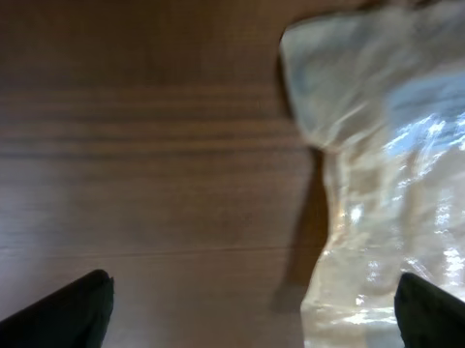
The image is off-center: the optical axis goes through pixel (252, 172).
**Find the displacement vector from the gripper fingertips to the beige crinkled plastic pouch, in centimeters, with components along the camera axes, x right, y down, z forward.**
(9.1, -7.8, 6.8)

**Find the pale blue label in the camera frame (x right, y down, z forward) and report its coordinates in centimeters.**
(11.2, -3.4, 16.7)

